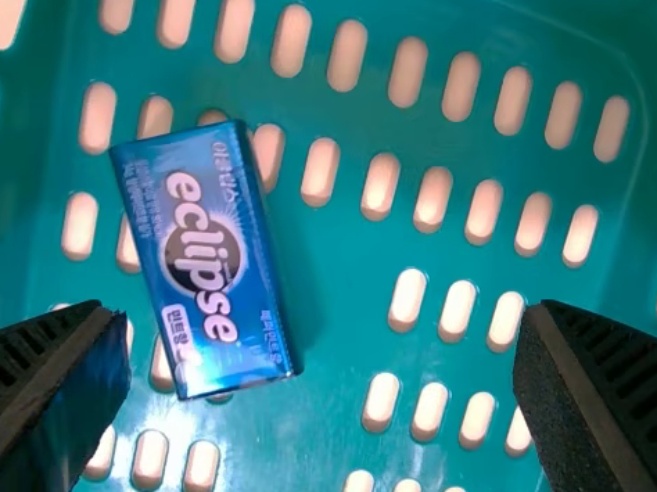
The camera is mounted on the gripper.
Input: Using depth, how far is the blue box near x=203, y=259 from the basket near x=359, y=279?
Output: The actual distance between the blue box near x=203, y=259 and the basket near x=359, y=279 is close to 51 millimeters.
Input: Say which is more distant from the camera: point x=492, y=466 or the blue box near x=203, y=259.
Output: Of point x=492, y=466 and the blue box near x=203, y=259, the one sitting further away is point x=492, y=466.
Input: What depth does the camera see the basket near x=359, y=279 at?
Output: Seen from the camera, the basket near x=359, y=279 lies at a depth of 181 millimeters.
Input: I'd like the distance from the camera to point x=591, y=79.
Output: The estimated depth of point x=591, y=79 from the camera is 177 millimeters.
Input: Give me the range from the camera to point x=50, y=347.
Output: Point x=50, y=347 sits 97 millimeters from the camera.
